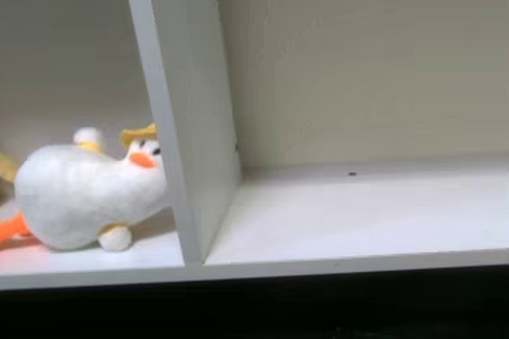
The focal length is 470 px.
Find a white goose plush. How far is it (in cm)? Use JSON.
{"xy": [87, 194], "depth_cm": 31.7}
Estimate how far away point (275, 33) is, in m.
0.425
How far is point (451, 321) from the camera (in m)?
0.381
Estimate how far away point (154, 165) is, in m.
0.323
